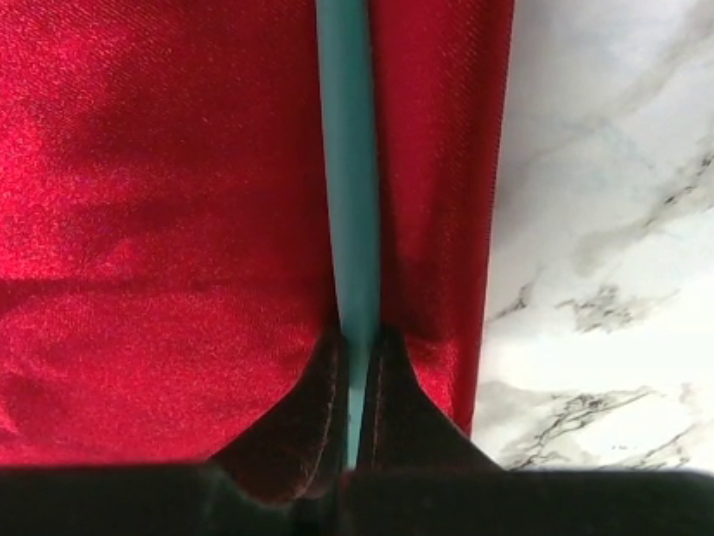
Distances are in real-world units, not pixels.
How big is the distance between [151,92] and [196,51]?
1.1cm

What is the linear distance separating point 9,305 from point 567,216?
4.57 inches

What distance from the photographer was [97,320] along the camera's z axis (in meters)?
0.150

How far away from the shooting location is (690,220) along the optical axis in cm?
11.6

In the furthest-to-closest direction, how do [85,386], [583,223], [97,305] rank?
[85,386], [97,305], [583,223]

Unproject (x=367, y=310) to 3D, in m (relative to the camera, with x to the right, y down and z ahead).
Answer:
(0.002, 0.008, 0.130)

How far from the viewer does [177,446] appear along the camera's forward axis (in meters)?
0.202

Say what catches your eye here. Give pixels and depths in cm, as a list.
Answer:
- marble tabletop (668, 187): 11.0 cm
- teal utensil (344, 99): 9.7 cm
- red napkin (80, 99): 10.3 cm

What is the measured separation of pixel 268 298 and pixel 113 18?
64 millimetres

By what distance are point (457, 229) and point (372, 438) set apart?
0.043 metres

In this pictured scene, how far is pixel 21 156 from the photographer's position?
0.113 m

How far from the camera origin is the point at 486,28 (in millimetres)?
88

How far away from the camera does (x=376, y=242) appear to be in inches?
4.70

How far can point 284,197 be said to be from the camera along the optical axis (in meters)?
0.116

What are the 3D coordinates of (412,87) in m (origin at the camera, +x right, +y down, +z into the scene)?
(0.008, -0.026, 0.096)

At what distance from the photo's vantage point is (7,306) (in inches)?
5.84

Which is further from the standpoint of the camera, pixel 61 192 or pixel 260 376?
pixel 260 376

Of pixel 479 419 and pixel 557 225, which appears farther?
pixel 479 419
